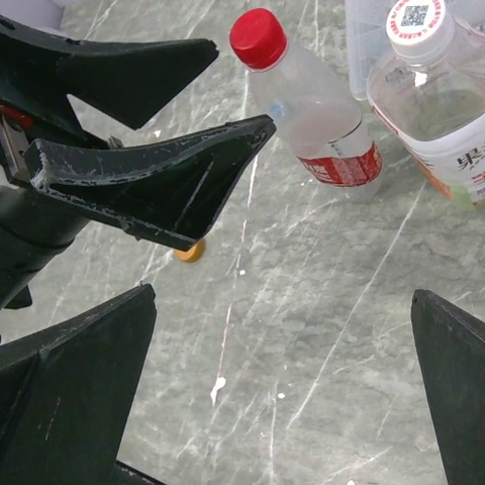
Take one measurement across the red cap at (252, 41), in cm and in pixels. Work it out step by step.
Real size ≈ 3.1 cm
Edges: (236, 53), (280, 24)
Size in pixels = sqrt((280 - 236)^2 + (53 - 24)^2) = 53 px
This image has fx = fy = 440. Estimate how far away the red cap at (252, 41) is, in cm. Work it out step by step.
Distance = focal length * real size / size in pixels = 440 * 3.1 / 53 = 25.7 cm
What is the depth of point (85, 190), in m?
0.187
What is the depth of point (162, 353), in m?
0.544
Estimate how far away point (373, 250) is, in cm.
43.8
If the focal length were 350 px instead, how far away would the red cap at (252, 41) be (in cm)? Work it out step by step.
Distance = focal length * real size / size in pixels = 350 * 3.1 / 53 = 20.5 cm
